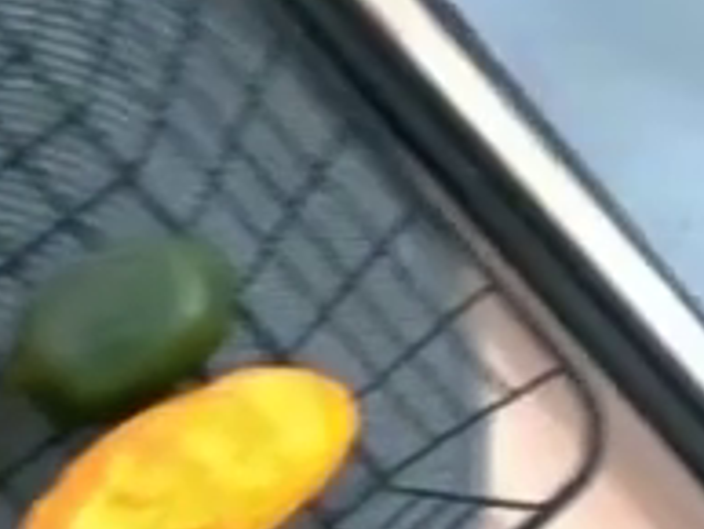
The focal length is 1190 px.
- lens-to-point at (191, 82) distance: 0.45 m.
- lens-to-point at (373, 260) distance: 0.44 m.
- lens-to-point at (446, 432) distance: 0.43 m.
